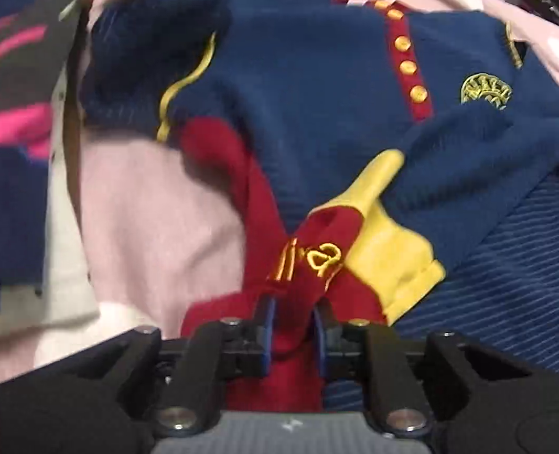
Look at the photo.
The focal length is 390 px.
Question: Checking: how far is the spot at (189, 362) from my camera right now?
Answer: 7.9 centimetres

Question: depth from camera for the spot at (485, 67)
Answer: 32.1 centimetres

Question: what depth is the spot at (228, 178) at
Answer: 22.3 centimetres

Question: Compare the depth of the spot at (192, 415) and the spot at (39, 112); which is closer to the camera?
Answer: The spot at (192, 415)

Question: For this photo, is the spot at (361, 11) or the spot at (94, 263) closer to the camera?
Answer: The spot at (94, 263)

